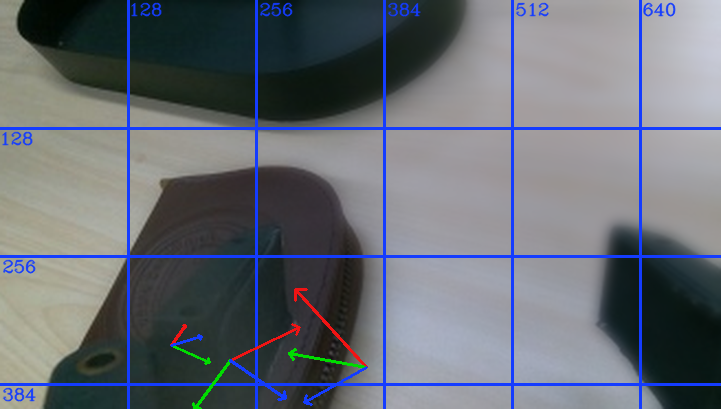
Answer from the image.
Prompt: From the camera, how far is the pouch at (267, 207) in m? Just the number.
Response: 0.172

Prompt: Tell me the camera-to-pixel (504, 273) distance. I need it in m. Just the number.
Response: 0.159

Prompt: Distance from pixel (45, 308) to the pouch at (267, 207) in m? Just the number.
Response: 0.115

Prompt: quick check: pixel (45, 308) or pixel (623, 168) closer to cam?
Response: pixel (623, 168)

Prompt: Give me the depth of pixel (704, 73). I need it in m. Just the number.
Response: 0.182

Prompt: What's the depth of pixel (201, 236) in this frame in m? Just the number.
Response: 0.173

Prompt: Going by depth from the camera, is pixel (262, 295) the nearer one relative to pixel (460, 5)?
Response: yes

